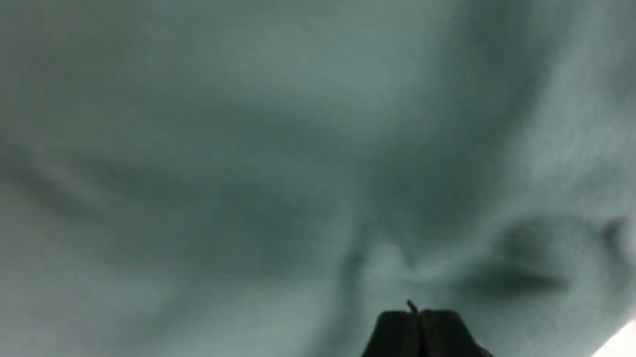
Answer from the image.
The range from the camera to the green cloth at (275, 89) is 15.5 centimeters.
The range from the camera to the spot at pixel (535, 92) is 13.8 centimeters.
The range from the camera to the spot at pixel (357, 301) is 17.3 centimeters.
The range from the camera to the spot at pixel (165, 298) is 18.1 centimeters.
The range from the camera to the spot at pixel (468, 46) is 14.0 centimeters.
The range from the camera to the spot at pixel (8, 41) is 15.7 centimeters.
